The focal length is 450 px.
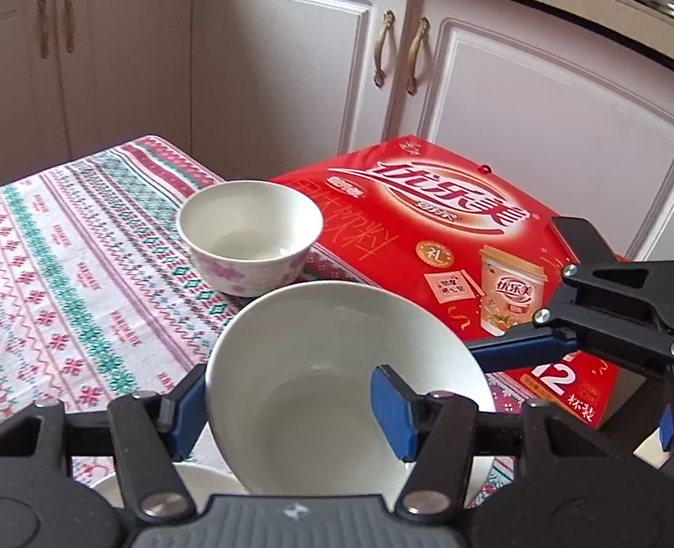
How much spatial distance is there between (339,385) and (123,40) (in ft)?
3.480

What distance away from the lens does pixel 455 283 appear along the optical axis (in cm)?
41.4

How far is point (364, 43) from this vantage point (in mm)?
735

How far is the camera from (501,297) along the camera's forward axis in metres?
0.412

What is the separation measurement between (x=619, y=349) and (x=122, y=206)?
426 millimetres

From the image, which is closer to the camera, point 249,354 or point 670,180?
point 249,354

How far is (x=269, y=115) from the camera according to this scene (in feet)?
3.225

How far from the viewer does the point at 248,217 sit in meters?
0.371

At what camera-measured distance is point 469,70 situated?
25.82 inches

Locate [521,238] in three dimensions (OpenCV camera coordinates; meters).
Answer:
(0.220, -0.041, 0.498)

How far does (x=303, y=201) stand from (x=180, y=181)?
16.6 centimetres

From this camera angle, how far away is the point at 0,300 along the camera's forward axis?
284mm

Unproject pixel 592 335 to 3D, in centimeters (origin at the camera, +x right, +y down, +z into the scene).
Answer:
(10.3, 2.5, 15.7)

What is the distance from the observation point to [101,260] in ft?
1.126

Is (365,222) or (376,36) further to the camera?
(376,36)

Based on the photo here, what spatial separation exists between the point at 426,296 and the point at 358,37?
56.6cm

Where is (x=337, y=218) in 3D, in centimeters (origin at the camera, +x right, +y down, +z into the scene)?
(0.1, -5.7, 45.8)

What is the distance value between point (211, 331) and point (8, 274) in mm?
196

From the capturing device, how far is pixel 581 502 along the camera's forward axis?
0.182ft

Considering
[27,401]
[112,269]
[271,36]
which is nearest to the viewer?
[27,401]

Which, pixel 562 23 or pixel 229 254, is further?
pixel 562 23

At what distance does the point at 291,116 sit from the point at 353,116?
0.175 m

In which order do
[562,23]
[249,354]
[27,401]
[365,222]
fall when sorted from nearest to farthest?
[249,354]
[27,401]
[365,222]
[562,23]
